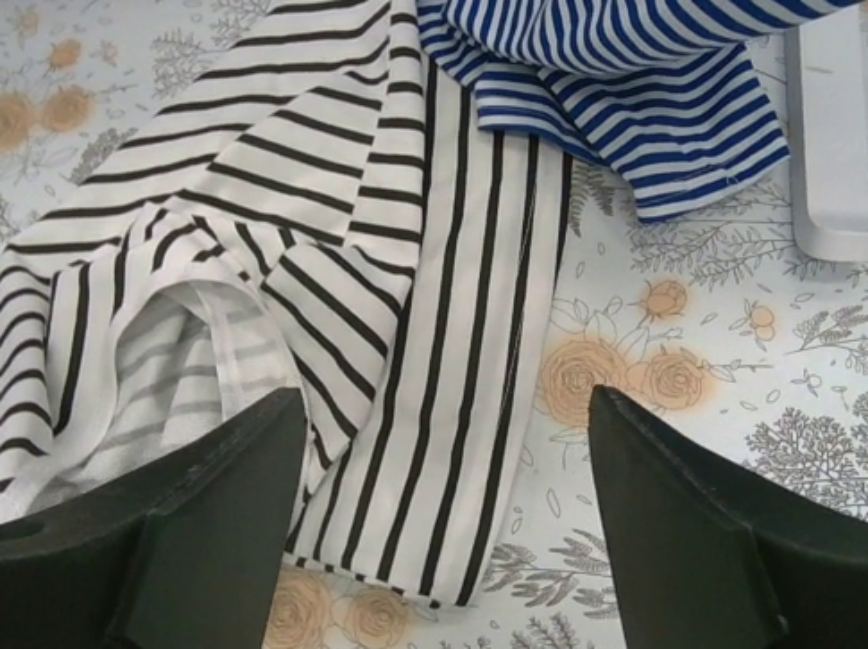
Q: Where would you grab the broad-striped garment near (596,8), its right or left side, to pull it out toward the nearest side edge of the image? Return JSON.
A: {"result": "right"}
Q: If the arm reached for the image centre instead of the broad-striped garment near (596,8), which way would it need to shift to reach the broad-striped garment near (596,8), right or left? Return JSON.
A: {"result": "right"}
